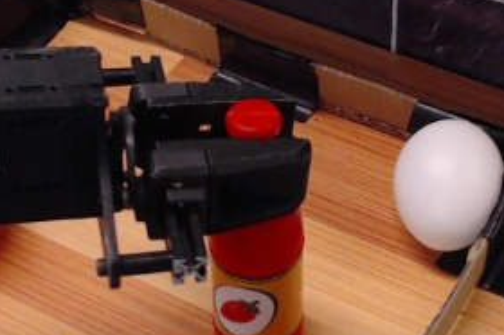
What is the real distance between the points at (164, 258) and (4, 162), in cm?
5.4
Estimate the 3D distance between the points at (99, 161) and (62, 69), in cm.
2.9
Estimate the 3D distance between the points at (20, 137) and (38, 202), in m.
0.025
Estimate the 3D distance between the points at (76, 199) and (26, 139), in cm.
2.7
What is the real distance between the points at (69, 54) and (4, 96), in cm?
2.7
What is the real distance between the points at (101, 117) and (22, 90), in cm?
2.3
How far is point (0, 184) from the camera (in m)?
0.316
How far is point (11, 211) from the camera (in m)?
0.323
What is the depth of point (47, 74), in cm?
31.2
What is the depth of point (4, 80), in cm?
30.7
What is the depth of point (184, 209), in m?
0.320
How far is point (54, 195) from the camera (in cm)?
32.3
